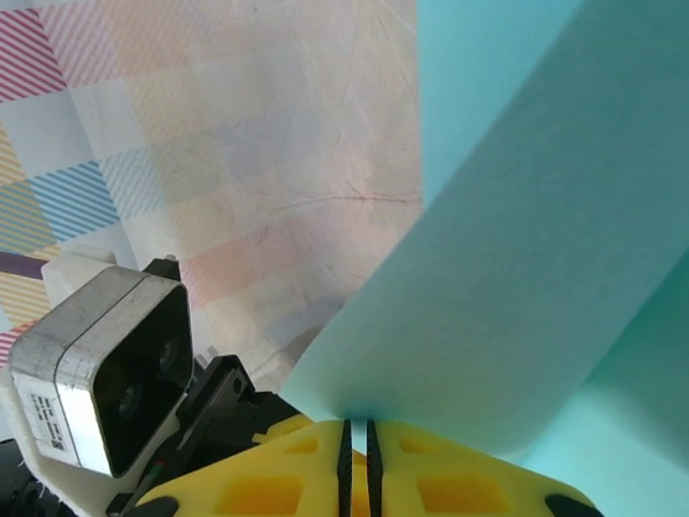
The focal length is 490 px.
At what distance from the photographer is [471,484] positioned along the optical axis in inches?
2.71

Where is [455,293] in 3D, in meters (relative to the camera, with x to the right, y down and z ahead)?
(0.017, 0.005, 0.074)

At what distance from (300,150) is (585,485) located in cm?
11.2

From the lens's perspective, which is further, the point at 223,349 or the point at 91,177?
the point at 91,177

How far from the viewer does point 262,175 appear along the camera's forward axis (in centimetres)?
18.0

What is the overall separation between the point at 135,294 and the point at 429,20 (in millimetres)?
99

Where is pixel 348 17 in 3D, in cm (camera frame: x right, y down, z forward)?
(0.1, -5.2, 10.5)

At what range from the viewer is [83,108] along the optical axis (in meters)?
0.491

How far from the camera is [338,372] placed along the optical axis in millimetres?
85

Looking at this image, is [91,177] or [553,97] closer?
[553,97]

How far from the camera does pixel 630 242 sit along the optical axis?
0.210 feet

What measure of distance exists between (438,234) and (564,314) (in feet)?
0.076

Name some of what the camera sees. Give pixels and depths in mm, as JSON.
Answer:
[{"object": "paper", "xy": [554, 248], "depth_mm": 68}]

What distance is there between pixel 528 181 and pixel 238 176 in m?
0.153

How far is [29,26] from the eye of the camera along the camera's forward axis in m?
0.540

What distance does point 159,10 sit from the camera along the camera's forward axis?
20.1 centimetres

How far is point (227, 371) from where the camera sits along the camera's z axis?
0.205m

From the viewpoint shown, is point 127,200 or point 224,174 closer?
point 224,174
